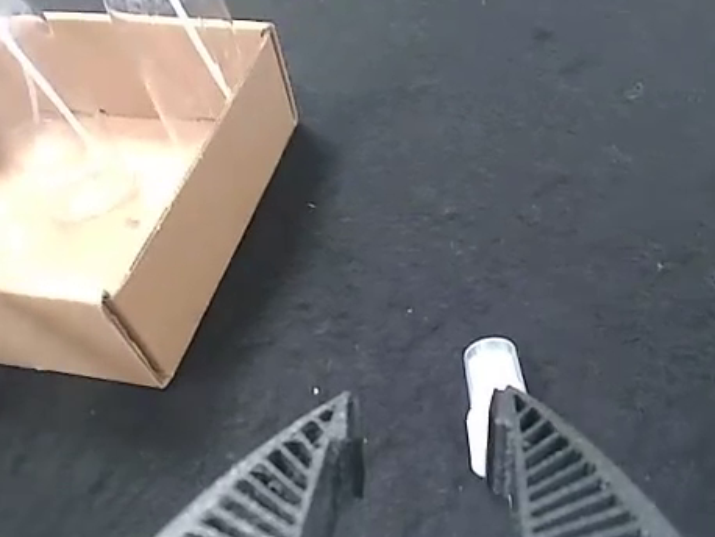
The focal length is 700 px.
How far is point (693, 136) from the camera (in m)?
0.30
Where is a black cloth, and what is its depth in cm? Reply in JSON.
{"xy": [654, 177], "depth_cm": 28.6}
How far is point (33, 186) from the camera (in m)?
0.32
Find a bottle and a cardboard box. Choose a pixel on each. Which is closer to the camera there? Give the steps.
Bottle: at (166, 3), depth ≈ 25.1 cm
Cardboard box: at (106, 294), depth ≈ 21.4 cm
Comparison: 21.4 < 25.1
Closer: cardboard box
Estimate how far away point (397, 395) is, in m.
0.24
